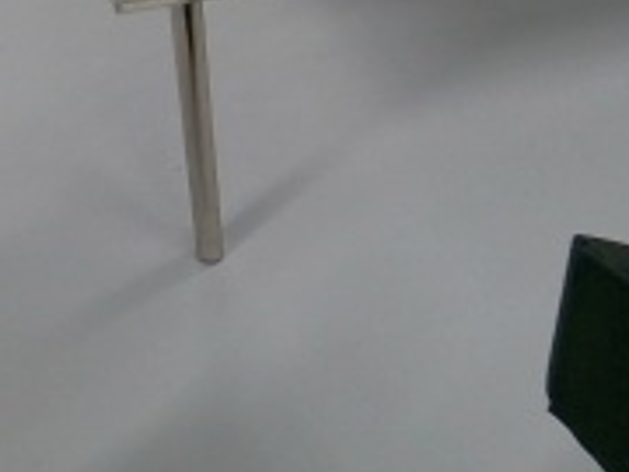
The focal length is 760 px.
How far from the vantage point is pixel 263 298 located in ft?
0.53

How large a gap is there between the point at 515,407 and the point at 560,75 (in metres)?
0.10

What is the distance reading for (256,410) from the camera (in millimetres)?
146

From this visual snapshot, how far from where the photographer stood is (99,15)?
0.713ft

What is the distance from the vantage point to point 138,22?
216 mm

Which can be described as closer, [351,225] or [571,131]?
[351,225]

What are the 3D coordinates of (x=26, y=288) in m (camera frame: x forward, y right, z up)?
(0.157, -0.062, -0.012)

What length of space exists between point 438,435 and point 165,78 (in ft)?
0.38

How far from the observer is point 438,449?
0.14 metres

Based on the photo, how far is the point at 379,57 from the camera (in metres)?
0.21

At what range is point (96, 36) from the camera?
211 mm

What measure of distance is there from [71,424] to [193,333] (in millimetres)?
31

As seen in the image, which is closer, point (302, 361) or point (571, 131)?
point (302, 361)

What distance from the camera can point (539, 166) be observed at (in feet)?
0.63

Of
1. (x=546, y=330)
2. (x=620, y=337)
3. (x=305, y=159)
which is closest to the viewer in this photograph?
(x=620, y=337)

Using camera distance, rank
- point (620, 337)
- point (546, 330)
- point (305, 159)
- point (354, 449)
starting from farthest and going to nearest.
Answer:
1. point (305, 159)
2. point (546, 330)
3. point (354, 449)
4. point (620, 337)

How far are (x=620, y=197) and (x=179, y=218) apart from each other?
0.324ft

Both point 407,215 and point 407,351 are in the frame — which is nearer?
point 407,351

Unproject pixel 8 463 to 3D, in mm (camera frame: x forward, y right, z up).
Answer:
(133, -56, -43)

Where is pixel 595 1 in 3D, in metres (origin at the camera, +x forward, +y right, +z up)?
(0.235, 0.077, 0.066)

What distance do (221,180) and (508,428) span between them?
81 millimetres

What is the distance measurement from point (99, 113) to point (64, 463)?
95 millimetres

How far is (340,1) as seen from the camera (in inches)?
8.98
